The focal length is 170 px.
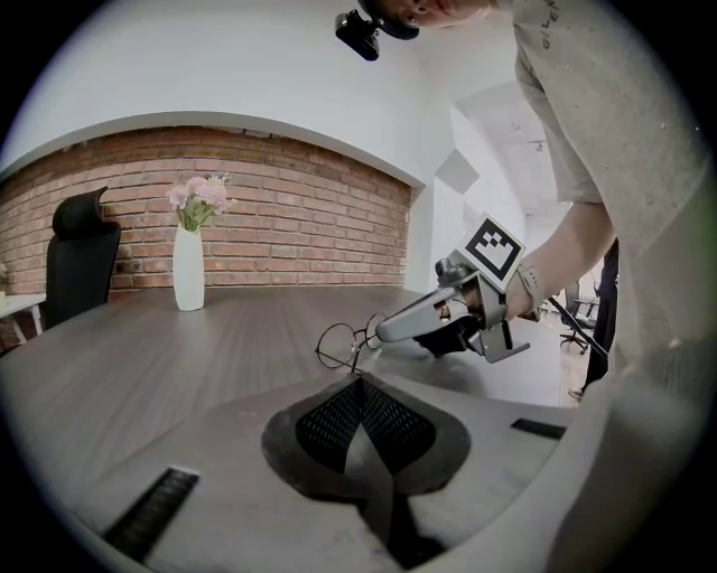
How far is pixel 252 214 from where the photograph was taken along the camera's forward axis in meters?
0.606

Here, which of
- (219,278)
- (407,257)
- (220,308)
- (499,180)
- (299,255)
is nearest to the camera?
(220,308)

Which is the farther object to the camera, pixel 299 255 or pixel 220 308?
pixel 299 255

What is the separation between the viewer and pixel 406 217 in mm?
1097

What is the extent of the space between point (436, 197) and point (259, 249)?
1.048m

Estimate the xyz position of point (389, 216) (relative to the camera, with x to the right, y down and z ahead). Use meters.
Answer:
(0.178, -0.450, 1.014)

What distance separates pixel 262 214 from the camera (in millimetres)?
628

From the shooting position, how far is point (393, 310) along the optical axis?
457 mm

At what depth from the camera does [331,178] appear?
30.17 inches

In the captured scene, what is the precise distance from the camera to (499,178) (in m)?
1.617

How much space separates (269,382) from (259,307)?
291mm

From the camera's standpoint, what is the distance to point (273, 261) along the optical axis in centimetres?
68.9

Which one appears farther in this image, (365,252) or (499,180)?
(499,180)

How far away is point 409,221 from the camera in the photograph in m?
1.111

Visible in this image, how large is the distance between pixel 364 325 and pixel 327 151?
2.931 feet

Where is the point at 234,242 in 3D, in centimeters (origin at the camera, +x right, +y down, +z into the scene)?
(-52.1, -18.5, 58.4)

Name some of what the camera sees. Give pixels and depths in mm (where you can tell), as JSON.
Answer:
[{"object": "black chair", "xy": [78, 263]}, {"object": "brick wall", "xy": [303, 224], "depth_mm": 736}, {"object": "glasses", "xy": [338, 340]}]

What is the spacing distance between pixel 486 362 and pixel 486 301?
13.8 centimetres
